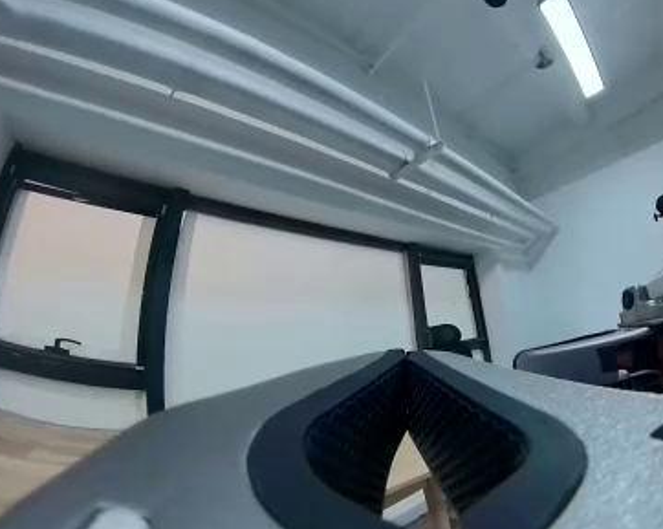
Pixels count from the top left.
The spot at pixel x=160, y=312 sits 125.4 cm from the camera.
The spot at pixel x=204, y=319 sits 144.7 cm from the camera.
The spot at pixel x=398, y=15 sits 161.3 cm from the camera.
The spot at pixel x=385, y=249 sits 218.7 cm from the camera.
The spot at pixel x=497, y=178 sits 278.9 cm from the camera.
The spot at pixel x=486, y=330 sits 245.5 cm from the camera.
